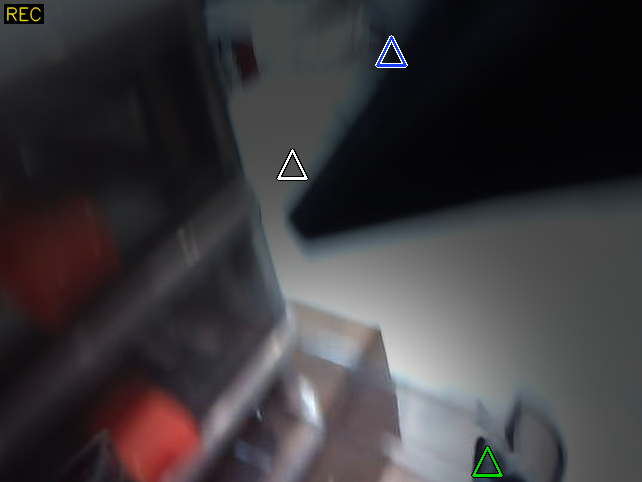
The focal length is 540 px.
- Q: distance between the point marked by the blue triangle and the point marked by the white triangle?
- I get 44.4 cm.
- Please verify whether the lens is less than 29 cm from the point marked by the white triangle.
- No.
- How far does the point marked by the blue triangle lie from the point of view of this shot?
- 10.8 cm.
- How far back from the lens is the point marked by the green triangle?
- It's about 8.9 cm away.
